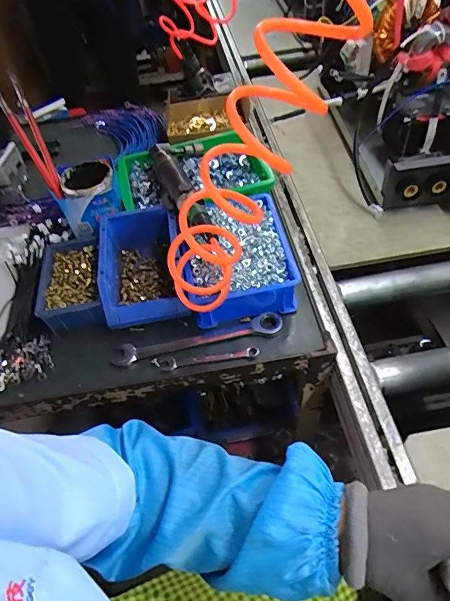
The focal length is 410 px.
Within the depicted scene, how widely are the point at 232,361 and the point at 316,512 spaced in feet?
0.838

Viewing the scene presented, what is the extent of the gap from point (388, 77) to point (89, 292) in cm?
62.0

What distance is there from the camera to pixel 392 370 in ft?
1.763

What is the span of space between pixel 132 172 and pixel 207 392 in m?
0.508

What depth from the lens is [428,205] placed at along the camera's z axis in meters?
0.693

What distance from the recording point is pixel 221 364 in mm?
528

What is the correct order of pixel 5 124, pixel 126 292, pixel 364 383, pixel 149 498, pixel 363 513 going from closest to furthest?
1. pixel 363 513
2. pixel 149 498
3. pixel 364 383
4. pixel 126 292
5. pixel 5 124

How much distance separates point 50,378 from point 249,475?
1.114ft

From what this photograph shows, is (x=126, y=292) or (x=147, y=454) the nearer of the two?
(x=147, y=454)

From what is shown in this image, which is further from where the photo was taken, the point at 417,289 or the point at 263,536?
the point at 417,289

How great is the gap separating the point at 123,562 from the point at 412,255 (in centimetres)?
56.7

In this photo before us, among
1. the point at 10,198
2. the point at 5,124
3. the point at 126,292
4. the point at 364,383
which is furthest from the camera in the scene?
the point at 10,198

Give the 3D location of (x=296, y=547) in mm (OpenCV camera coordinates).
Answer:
(50, 173, 280)

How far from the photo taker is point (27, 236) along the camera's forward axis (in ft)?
2.305

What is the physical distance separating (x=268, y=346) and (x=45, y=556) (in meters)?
0.368

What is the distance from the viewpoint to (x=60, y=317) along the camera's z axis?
1.833 feet

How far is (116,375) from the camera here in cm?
53.8

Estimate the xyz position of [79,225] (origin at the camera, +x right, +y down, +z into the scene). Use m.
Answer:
(-0.236, -0.121, 0.668)

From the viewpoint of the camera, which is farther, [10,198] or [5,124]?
[10,198]

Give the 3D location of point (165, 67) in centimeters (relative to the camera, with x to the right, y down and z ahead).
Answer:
(-29.1, -114.6, 204.3)

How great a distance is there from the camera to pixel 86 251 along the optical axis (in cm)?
63.6

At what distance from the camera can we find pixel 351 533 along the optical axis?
28.1 centimetres

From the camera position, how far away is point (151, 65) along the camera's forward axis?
2.066 metres
